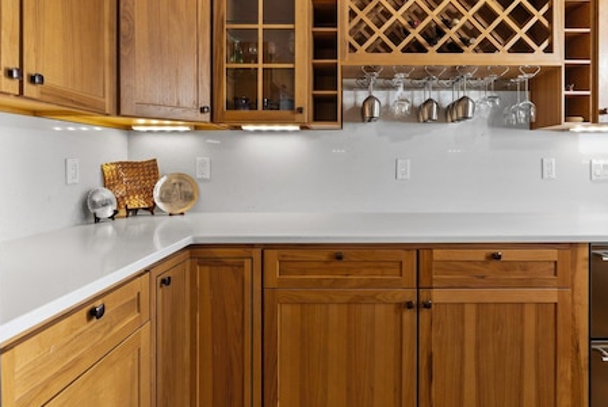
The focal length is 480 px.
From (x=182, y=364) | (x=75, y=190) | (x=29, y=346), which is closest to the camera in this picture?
(x=29, y=346)

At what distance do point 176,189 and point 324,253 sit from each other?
106cm

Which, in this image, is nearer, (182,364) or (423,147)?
(182,364)

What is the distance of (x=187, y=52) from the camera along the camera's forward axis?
2109mm

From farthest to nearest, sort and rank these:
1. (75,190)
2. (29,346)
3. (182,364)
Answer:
(75,190), (182,364), (29,346)

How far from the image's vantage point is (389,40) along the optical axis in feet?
7.00

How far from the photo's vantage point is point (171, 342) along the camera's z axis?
178 cm

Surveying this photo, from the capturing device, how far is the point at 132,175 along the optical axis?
2.53 m

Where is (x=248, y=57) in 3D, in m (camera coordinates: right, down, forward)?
(-0.26, -0.69, 2.23)

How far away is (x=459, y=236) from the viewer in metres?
1.78

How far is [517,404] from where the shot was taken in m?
1.84

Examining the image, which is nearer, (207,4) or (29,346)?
(29,346)

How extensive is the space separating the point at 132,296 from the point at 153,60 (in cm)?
100

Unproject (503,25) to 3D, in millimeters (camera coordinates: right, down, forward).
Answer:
(972, -870, 2184)

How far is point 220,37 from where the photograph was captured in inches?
86.7

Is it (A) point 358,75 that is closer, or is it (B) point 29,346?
(B) point 29,346

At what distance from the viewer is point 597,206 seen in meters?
2.42

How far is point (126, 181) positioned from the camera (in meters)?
2.50

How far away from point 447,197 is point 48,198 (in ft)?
6.08

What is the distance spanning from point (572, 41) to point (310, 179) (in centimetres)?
150

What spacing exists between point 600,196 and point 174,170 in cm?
230

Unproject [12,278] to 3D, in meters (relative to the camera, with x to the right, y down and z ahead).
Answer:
(-0.72, 0.18, 1.29)

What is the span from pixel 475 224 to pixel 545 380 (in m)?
0.66
